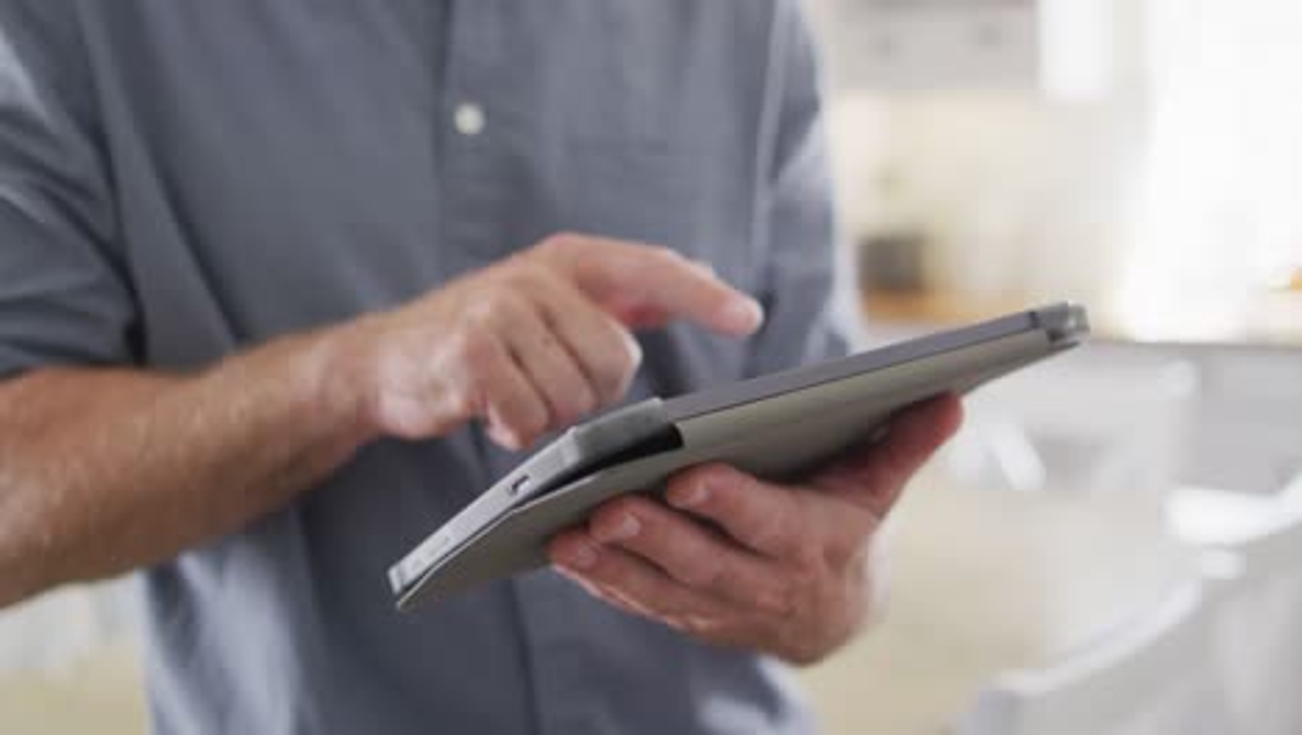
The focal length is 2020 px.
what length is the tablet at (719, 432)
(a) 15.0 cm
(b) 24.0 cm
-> b
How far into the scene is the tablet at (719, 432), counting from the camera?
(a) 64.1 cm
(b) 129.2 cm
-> a
